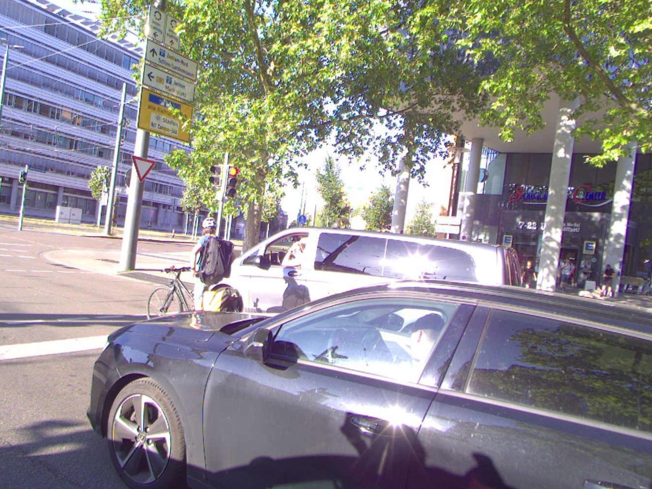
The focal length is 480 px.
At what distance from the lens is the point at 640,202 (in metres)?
35.3

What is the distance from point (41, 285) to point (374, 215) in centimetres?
3723

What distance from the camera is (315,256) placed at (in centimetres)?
745

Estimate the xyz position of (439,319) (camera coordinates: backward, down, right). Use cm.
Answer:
(-240, 35, 54)

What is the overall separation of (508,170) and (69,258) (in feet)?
110

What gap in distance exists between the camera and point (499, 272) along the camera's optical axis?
248 inches

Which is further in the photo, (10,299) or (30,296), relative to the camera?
(30,296)

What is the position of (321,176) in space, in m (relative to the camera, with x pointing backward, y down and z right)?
(-38.55, -5.17, -0.48)

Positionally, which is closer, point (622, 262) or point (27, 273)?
point (27, 273)

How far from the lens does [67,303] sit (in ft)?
26.9

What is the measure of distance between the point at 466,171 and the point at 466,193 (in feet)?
17.8

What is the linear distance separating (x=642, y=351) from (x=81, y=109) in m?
71.7

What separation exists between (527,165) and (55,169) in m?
55.0

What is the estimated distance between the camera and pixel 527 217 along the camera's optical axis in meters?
35.2

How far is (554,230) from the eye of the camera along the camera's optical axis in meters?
23.8

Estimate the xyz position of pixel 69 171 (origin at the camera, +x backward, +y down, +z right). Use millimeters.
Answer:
(-62157, -9363, -34301)

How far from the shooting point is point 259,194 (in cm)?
1749

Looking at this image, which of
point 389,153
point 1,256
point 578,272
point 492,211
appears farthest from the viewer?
point 492,211

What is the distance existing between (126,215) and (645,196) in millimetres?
64573

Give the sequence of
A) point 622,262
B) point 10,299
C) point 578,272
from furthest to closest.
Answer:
point 578,272, point 622,262, point 10,299

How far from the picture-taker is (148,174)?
14.5 m

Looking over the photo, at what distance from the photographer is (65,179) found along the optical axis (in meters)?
61.5

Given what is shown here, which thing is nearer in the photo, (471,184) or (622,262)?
(622,262)
